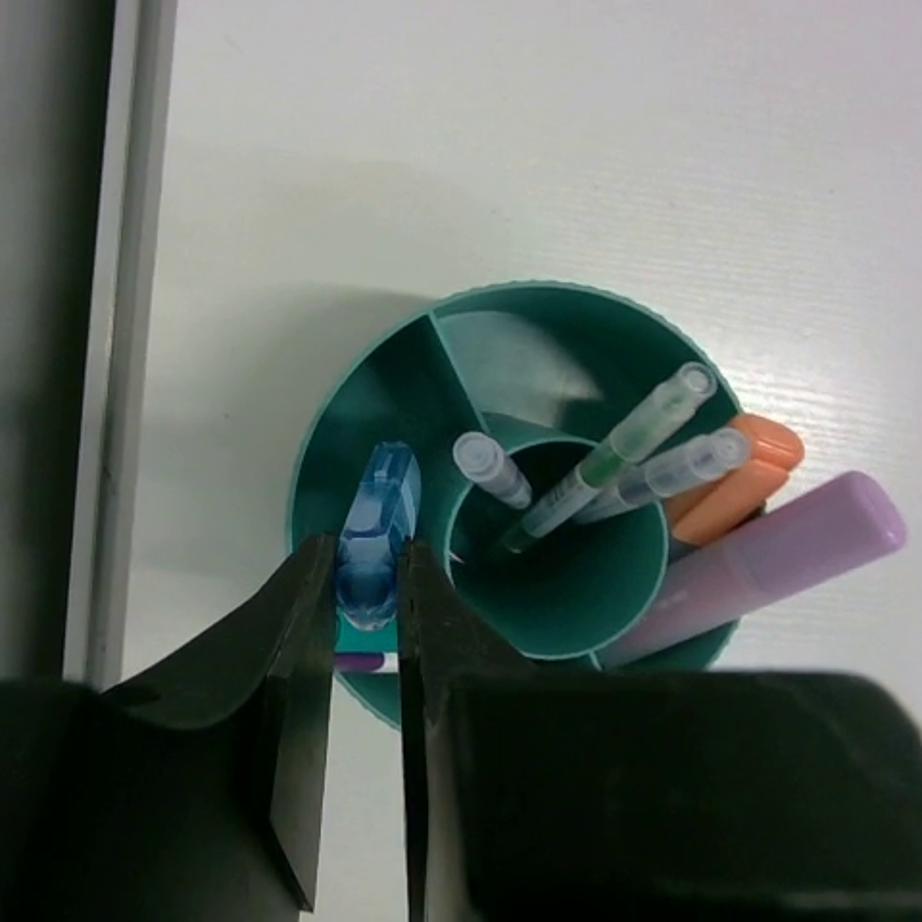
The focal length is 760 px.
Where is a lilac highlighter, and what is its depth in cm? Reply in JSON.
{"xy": [840, 527], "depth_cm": 19.7}
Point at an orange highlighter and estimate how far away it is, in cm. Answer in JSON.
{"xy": [703, 513], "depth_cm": 22.5}
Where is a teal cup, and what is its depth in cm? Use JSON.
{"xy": [536, 365], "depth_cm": 29.0}
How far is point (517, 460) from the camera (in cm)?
21.9
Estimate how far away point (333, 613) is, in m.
0.132
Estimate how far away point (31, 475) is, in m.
0.377
